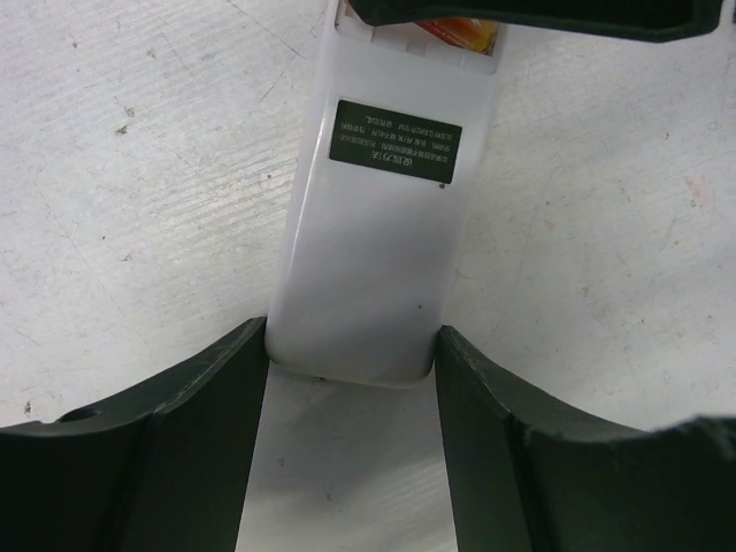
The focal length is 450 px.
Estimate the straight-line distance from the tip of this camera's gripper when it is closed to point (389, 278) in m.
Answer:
0.026

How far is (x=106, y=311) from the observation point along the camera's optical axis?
14.8 centimetres

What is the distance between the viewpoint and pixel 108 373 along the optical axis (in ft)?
0.493

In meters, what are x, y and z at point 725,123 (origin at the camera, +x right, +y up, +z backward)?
(0.125, 0.055, -0.155)

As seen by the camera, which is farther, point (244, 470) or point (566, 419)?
point (244, 470)

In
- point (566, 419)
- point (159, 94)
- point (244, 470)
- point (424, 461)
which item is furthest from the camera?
point (424, 461)

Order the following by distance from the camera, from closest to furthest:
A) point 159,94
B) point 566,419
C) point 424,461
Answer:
1. point 566,419
2. point 159,94
3. point 424,461

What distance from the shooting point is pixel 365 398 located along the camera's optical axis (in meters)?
0.158

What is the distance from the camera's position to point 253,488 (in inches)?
6.24

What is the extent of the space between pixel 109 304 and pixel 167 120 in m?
0.063

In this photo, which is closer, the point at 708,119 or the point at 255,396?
the point at 255,396

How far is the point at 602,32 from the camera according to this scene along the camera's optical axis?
8.6 centimetres

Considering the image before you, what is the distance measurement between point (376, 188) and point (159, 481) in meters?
0.092

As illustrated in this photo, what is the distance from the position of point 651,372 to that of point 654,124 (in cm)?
8.8

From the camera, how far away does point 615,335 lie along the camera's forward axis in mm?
161

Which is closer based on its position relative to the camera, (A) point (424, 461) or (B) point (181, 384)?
(B) point (181, 384)

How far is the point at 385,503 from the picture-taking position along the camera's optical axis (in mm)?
163

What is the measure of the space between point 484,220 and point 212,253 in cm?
9.2

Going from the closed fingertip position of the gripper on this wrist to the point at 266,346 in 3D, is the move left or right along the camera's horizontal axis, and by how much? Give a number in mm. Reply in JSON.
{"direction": "left", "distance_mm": 26}

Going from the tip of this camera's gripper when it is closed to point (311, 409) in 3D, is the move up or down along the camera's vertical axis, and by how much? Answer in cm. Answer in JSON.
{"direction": "down", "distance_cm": 2.7}

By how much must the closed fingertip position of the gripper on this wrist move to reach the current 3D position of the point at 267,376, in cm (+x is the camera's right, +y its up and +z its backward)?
(-2.9, -1.5, -0.5)

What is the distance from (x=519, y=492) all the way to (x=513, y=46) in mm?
139

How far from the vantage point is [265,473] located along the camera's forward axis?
6.23 inches

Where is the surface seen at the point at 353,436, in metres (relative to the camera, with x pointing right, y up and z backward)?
(-0.004, -0.055, -0.159)

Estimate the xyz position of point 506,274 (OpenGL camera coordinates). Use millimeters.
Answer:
(49, 2, -156)

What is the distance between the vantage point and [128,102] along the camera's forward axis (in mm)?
141
